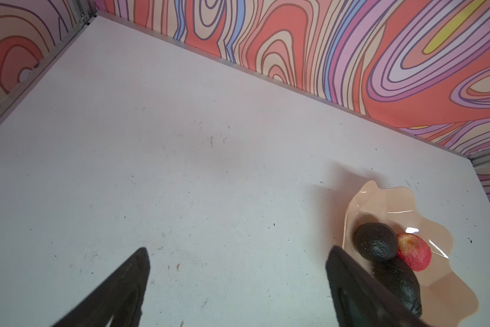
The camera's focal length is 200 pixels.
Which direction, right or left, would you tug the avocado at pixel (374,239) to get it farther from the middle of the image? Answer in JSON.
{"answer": "right"}
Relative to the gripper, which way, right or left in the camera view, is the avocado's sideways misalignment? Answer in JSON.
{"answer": "right"}
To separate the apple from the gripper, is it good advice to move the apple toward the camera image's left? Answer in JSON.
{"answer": "no"}
